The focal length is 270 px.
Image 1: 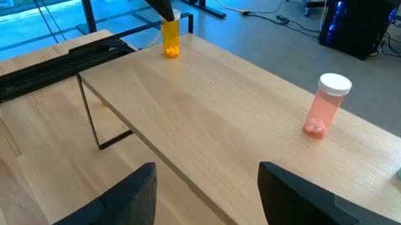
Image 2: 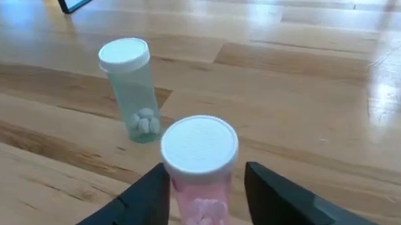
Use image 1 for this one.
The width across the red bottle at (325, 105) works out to 1 inch.
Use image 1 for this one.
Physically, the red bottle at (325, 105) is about 3 inches in length.
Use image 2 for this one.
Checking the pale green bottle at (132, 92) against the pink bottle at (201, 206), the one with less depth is the pink bottle.
